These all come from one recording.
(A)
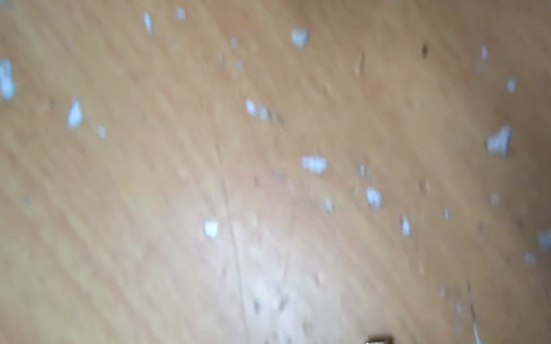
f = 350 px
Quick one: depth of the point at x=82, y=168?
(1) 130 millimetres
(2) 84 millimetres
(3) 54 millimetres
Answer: 1
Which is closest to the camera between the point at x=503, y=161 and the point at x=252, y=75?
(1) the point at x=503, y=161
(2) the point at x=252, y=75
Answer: 1
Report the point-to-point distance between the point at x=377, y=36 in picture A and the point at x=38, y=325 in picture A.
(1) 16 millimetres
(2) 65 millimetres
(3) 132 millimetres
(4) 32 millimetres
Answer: 3
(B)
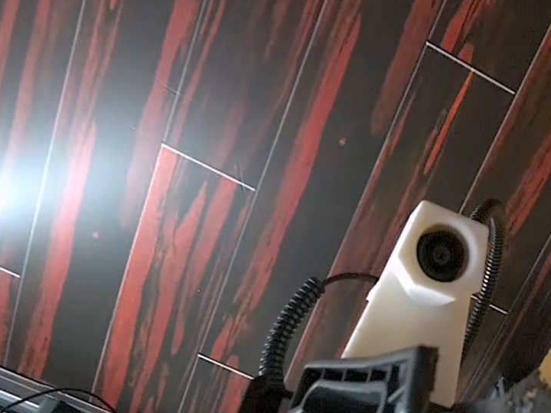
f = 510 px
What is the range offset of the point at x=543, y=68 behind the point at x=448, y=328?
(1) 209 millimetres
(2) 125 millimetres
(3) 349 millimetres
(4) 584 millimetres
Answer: 3
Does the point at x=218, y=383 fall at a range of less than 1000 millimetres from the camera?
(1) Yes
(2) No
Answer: 1
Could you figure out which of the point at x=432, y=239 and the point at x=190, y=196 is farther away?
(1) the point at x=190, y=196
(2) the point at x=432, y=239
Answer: 1
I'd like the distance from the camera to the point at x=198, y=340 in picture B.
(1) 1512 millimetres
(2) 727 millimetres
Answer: 2
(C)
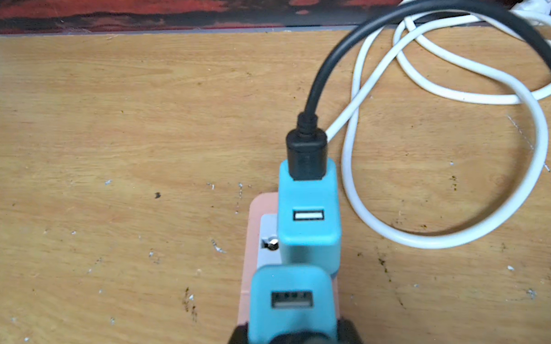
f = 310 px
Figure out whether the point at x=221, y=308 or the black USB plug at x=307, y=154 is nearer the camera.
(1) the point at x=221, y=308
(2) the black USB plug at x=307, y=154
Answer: 2
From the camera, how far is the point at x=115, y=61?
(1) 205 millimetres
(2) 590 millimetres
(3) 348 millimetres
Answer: 3
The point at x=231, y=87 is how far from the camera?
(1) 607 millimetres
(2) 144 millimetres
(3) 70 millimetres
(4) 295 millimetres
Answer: 4
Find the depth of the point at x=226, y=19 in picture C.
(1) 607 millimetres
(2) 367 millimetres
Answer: 2
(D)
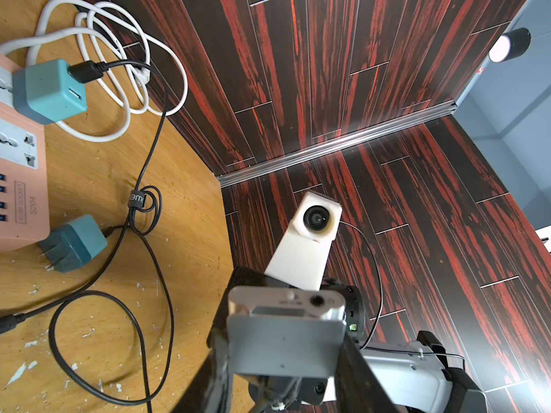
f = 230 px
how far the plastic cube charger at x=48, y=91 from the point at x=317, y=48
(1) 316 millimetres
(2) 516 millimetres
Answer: 2
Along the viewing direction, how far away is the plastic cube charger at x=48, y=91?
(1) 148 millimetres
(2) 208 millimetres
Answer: 2
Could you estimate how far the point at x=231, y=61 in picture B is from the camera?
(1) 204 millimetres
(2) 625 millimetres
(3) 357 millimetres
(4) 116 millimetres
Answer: 2
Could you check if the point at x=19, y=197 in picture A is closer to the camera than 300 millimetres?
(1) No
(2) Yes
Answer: 2
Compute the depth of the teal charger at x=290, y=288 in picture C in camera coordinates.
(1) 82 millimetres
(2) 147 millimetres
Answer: 1
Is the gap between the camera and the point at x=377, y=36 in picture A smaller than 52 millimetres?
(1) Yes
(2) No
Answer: 2
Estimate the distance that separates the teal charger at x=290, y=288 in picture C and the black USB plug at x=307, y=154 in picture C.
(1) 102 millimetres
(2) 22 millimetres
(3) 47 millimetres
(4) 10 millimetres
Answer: 3
